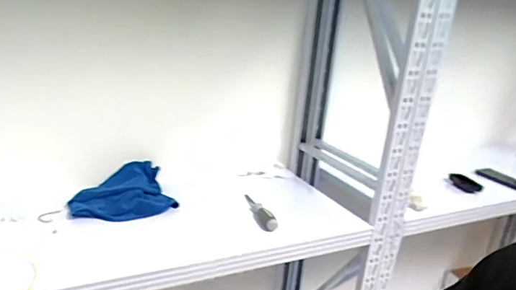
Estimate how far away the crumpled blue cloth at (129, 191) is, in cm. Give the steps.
Endpoints: (68, 213), (159, 183)
True span ≈ 24.2 cm
Span in pixels = √((159 − 68)² + (213 − 183)²) = 96 px
Focal length ≈ 430 px
Distance = focal length × true span / span in pixels = 430 × 24.2 / 96 = 108.4 cm
